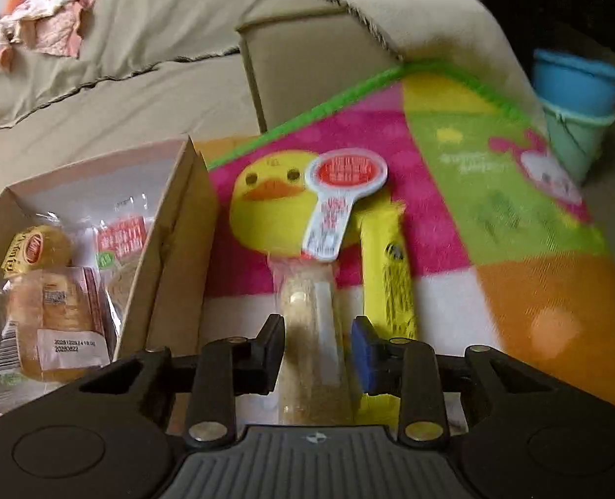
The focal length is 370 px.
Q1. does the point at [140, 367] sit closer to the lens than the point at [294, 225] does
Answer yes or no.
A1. Yes

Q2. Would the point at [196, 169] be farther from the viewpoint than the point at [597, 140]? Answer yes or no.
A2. No

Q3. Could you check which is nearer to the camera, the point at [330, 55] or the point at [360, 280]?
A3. point at [360, 280]

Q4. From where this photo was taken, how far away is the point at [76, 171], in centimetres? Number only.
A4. 23.9

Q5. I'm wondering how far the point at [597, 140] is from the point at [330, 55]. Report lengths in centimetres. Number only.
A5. 97.1

